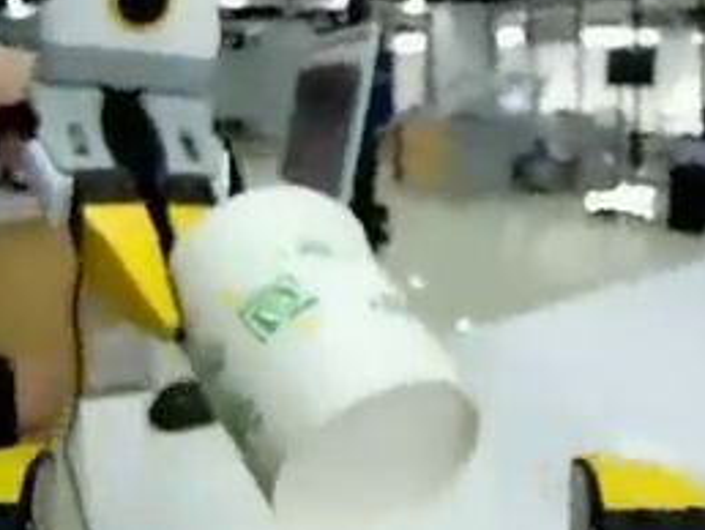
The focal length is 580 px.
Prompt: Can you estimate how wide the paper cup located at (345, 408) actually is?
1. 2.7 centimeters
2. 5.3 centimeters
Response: 2

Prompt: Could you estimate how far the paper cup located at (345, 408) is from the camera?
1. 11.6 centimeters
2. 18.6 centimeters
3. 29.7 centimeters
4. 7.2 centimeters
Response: 1

